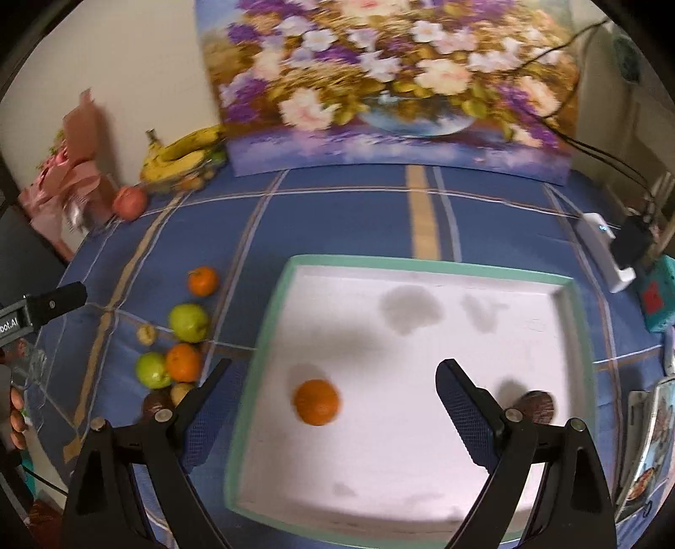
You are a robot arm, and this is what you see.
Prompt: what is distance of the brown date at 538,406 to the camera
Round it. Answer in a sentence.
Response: Looking through the camera, the brown date at 538,406 is about 13 centimeters away.

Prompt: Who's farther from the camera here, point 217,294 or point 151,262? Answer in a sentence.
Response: Measured from the camera, the farther of point 217,294 and point 151,262 is point 151,262.

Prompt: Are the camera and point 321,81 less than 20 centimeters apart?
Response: no

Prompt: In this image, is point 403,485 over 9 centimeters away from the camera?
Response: yes

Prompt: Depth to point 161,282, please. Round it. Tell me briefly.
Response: Point 161,282 appears at a camera distance of 30 centimeters.

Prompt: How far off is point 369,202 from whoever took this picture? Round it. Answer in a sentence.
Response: From the look of it, point 369,202 is 31 centimeters from the camera.

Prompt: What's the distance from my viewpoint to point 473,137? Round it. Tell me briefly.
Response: Measured from the camera, point 473,137 is 29 centimeters away.

